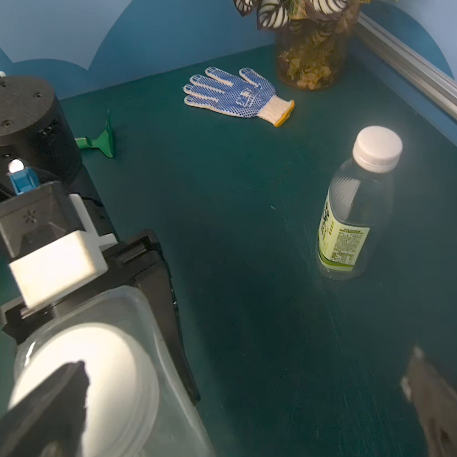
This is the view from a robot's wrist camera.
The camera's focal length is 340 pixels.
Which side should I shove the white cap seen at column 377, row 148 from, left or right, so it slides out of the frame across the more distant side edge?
right

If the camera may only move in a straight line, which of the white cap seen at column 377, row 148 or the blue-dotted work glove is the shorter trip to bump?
the white cap

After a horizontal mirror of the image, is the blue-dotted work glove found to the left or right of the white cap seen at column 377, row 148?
right

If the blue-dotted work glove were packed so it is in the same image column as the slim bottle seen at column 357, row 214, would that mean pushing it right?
yes

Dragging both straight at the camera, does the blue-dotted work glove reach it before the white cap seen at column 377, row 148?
no

